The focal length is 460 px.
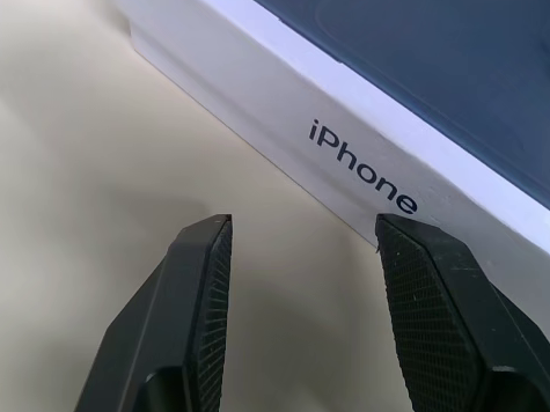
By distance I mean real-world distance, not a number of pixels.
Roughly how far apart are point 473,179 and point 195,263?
0.051m

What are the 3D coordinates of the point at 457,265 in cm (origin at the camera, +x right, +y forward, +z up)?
(3.3, 8.4, -1.1)

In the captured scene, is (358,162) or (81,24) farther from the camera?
(81,24)

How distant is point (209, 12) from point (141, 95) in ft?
0.143

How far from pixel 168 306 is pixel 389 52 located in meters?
0.069

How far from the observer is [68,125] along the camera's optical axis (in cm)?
12.4

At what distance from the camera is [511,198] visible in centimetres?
8.2

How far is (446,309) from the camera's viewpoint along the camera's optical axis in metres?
0.074

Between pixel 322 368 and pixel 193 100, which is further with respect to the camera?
pixel 193 100

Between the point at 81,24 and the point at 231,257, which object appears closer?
the point at 231,257

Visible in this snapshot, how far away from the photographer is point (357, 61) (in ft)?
0.310

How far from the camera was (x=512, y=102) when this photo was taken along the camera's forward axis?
96 millimetres

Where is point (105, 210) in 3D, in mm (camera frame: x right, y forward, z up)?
(-42, 113, -1)

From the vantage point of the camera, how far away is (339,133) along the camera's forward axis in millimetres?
95

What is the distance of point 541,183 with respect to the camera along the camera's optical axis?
86mm

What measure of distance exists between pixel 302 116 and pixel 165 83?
0.187 ft

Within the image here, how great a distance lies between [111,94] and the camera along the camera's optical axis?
132 mm

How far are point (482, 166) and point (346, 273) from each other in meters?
0.042

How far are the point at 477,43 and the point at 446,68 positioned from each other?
0.044 ft

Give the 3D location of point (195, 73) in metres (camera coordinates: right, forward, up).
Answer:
(-0.022, 0.123, 0.036)

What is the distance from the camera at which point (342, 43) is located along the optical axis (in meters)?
0.097
